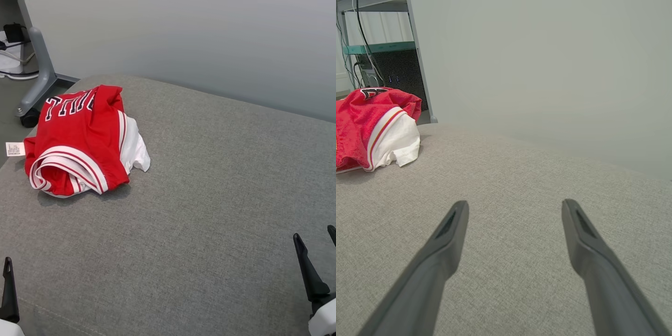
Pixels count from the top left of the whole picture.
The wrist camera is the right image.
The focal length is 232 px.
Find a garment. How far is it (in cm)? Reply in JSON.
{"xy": [349, 131], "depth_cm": 31.6}
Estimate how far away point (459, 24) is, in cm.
70.3
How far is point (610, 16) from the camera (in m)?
0.479
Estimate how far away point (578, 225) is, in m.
0.088
